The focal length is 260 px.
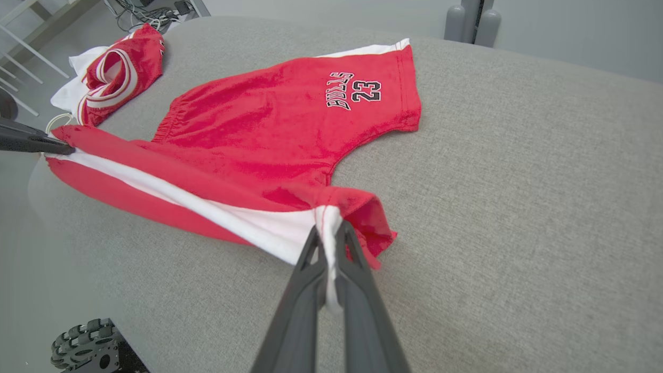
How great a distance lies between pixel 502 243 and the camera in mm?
194

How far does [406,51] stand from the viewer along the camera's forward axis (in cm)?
31.1

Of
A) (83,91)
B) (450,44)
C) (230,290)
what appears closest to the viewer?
(230,290)

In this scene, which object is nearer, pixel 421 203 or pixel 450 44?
pixel 421 203

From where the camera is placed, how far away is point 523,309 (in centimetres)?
17.3

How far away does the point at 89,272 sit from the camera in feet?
0.92

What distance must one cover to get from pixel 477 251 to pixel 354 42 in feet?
1.03

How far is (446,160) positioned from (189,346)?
0.27 metres

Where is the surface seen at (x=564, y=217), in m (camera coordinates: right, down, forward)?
(0.174, 0.023, 0.195)

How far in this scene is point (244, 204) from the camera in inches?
6.42

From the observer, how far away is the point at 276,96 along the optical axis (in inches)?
12.14

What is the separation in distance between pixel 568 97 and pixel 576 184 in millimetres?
106

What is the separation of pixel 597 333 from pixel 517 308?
47mm

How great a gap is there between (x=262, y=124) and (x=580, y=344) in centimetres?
31.7

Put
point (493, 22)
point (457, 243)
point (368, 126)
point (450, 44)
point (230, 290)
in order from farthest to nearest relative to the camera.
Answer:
point (493, 22) → point (450, 44) → point (368, 126) → point (230, 290) → point (457, 243)

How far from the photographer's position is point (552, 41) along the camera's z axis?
0.51 m

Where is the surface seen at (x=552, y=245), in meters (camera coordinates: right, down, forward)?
(0.158, 0.042, 0.188)

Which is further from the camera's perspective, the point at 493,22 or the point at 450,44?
the point at 493,22

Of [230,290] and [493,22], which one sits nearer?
[230,290]

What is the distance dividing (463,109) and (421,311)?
19.5 cm

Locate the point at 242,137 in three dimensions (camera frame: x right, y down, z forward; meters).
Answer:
(-0.098, -0.054, 0.291)

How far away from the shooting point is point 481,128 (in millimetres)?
248

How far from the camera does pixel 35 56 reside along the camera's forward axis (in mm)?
1789
